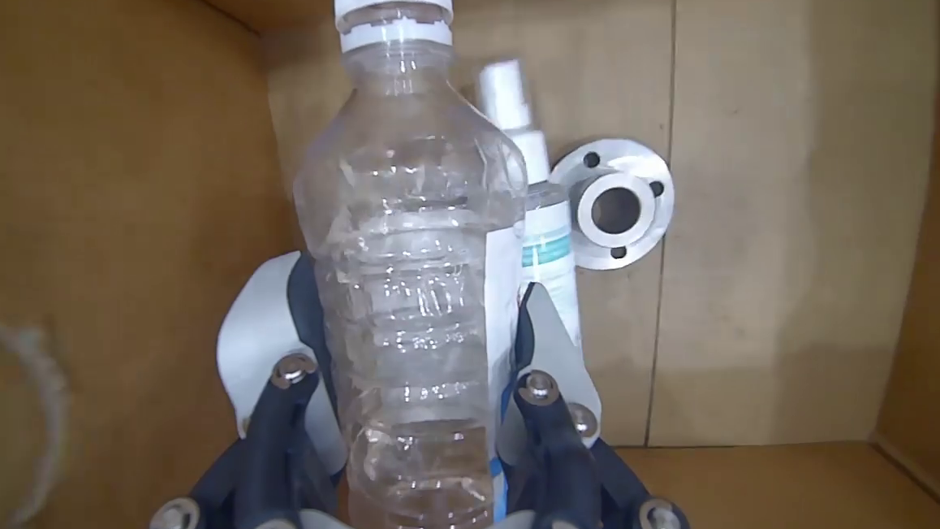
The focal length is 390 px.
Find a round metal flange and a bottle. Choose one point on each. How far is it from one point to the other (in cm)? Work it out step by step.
Round metal flange: pixel (617, 181), depth: about 14.2 cm
Bottle: pixel (411, 190), depth: about 9.3 cm
Offset across the image: about 7.6 cm
Depth offset = 14.2 - 9.3 = 4.9 cm
Total distance = sqrt(offset across the image^2 + depth offset^2) = sqrt(7.6^2 + 4.9^2) = 9.0 cm
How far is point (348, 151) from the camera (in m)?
0.094
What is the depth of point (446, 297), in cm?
9.9
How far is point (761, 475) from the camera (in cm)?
16.1
